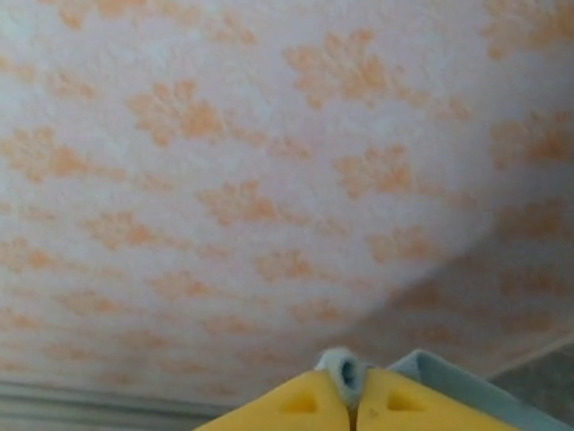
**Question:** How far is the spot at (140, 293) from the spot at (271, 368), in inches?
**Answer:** 8.7 inches

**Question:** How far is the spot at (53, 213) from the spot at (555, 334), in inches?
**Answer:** 17.6 inches

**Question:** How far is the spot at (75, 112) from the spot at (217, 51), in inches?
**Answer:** 3.6 inches

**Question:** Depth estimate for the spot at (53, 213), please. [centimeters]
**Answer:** 42.9 centimeters

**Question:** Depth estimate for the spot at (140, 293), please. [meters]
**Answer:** 0.540 meters

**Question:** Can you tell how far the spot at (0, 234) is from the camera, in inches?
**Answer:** 18.0 inches

